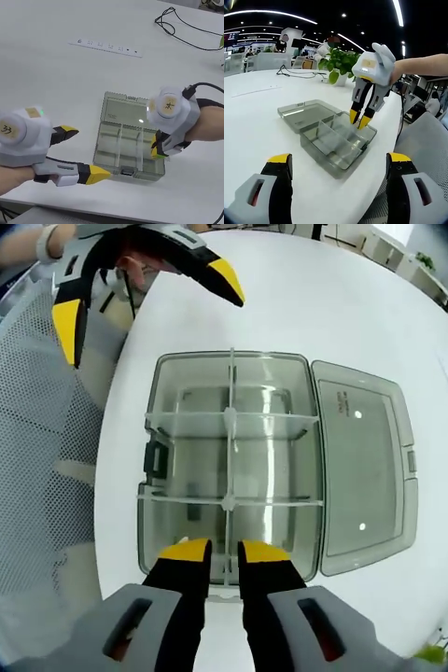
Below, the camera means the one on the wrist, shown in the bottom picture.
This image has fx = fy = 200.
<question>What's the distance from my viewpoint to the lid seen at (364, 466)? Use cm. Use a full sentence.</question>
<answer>The depth of the lid seen at (364, 466) is 12.9 cm.</answer>
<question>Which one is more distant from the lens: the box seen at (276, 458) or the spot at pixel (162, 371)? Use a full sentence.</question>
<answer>Comparing the box seen at (276, 458) with the spot at pixel (162, 371), the object at greater depth is the box seen at (276, 458).</answer>
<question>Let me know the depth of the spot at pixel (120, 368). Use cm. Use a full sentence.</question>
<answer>The distance between the lens and the spot at pixel (120, 368) is 19.4 cm.</answer>
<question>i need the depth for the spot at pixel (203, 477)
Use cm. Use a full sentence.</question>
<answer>Seen from the camera, the spot at pixel (203, 477) lies at a depth of 16.1 cm.</answer>
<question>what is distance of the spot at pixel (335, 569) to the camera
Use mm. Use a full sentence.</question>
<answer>Along the camera's viewing axis, the spot at pixel (335, 569) is 102 mm out.</answer>
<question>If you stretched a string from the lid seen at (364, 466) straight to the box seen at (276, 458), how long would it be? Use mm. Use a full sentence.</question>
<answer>The Euclidean distance from the lid seen at (364, 466) to the box seen at (276, 458) measures 76 mm.</answer>
